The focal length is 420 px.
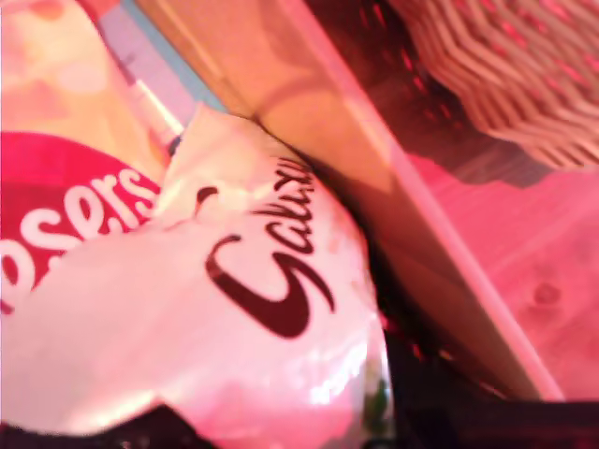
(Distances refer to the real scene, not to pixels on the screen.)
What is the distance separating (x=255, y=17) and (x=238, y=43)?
15 mm

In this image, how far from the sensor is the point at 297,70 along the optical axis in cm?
9.8

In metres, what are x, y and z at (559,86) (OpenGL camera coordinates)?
(0.068, 0.038, -0.114)

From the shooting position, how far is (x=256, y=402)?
61mm

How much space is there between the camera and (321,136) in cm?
11.1

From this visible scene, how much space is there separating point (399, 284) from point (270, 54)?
8.6 centimetres

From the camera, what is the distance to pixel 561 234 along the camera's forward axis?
196 mm

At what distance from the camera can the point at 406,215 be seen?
107 millimetres

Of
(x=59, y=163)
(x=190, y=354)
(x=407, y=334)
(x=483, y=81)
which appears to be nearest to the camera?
(x=190, y=354)

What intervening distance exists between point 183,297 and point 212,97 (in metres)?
0.090

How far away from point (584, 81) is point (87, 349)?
12.6cm

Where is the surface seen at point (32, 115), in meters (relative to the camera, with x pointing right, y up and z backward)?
(-0.071, 0.030, -0.111)

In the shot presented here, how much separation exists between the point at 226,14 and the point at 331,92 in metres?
0.034

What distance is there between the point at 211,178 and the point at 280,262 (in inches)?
1.70

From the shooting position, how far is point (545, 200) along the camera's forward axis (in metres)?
0.192

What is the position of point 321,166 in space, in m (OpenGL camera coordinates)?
(0.005, 0.019, -0.124)

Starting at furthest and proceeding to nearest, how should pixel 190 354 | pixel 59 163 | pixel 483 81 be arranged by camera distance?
pixel 483 81 → pixel 59 163 → pixel 190 354

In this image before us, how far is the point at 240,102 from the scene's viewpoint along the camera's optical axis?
134 mm

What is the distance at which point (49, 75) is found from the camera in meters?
0.118

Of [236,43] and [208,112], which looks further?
[208,112]

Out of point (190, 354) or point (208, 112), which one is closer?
point (190, 354)

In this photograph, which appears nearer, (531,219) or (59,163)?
(59,163)

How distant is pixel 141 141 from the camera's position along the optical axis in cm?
12.2
